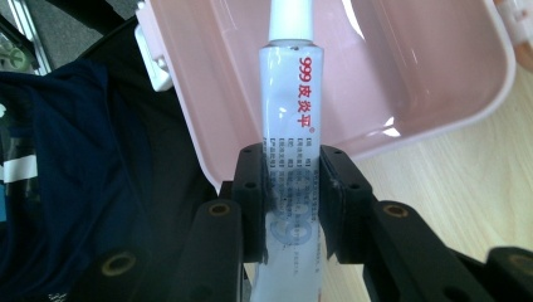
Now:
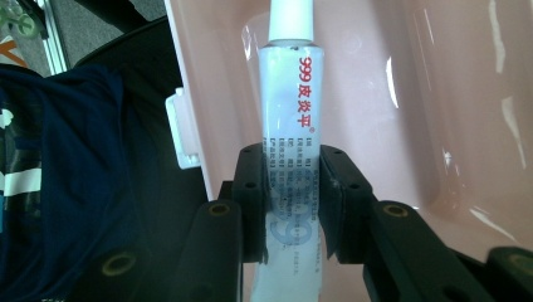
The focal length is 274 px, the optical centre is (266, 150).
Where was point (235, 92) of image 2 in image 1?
[203, 38]
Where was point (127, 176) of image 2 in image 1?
[119, 153]
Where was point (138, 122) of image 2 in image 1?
[125, 104]
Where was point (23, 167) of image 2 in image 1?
[19, 155]
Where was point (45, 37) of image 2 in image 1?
[37, 67]
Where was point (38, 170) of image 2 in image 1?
[33, 157]
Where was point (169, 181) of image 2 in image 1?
[160, 155]
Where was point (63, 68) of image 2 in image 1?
hidden
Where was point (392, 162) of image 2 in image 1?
[359, 84]
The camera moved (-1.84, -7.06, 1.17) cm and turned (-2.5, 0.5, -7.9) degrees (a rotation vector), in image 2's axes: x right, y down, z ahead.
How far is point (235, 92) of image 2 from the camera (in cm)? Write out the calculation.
Same point in image 1: (203, 38)
Lens distortion: small
Corrected for the turn = (203, 38) rotated by (2.5, -0.5, 7.9) degrees = (216, 16)
Disparity in y = 16 - 92 = -76 px
Pixels from centre = 16 - 150 = -134 px
Depth = (focal length × move down - pixels from centre × move ahead) / disparity = (274 × (-7.06) - (-134) × 1.17) / (-76) = (-1934.44 - (-156.78)) / (-76) = -1777.66 / (-76) = 23.4 cm
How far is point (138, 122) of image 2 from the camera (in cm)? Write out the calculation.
Same point in image 1: (125, 104)
Lens distortion: small
Corrected for the turn = (125, 104) rotated by (2.5, -0.5, 7.9) degrees = (129, 72)
Disparity in y = 72 - 122 = -50 px
Pixels from centre = 72 - 150 = -78 px
Depth = (focal length × move down - pixels from centre × move ahead) / disparity = (274 × (-7.06) - (-78) × 1.17) / (-50) = (-1934.44 - (-91.26)) / (-50) = -1843.18 / (-50) = 36.9 cm
